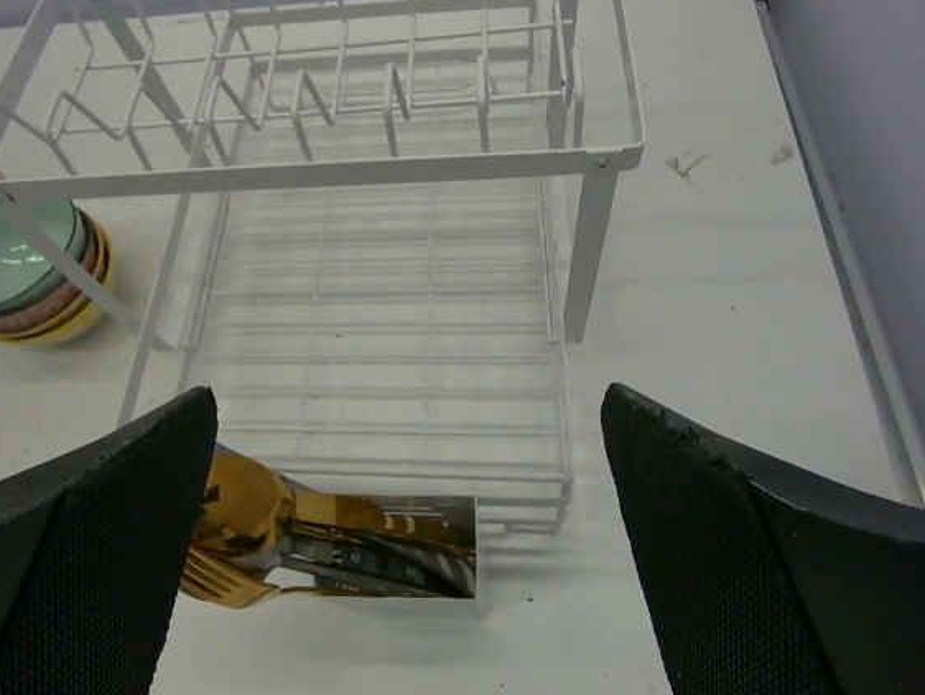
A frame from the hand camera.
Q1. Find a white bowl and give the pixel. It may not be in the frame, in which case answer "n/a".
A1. n/a

Q2. Point to a pale teal bowl. It may not be in the frame, in which case answer "n/a".
A2. column 25, row 270

